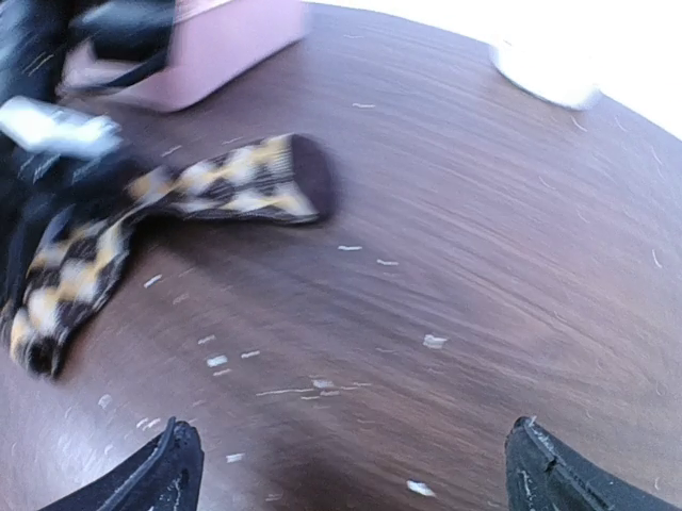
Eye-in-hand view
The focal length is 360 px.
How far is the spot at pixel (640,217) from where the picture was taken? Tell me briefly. The depth of the spot at pixel (640,217) is 23.0 centimeters.
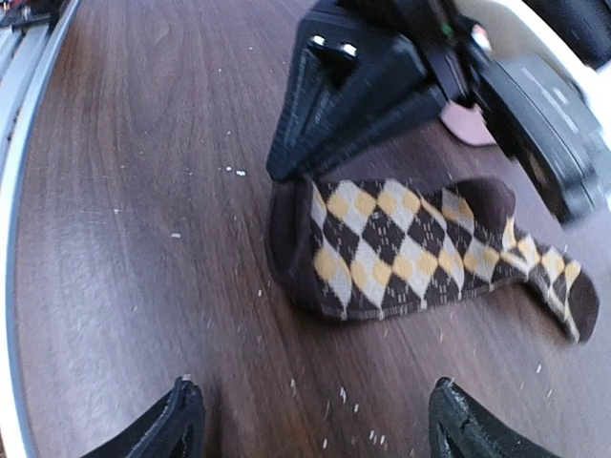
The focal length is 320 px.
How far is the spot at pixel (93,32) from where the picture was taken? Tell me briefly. The depth of the spot at pixel (93,32) is 20.4 centimeters.
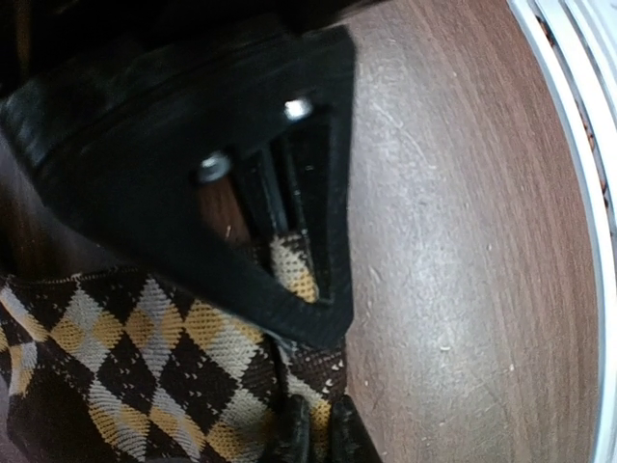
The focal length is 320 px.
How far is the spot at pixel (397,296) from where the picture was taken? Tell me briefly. The depth of the spot at pixel (397,296) is 10.6 centimeters.
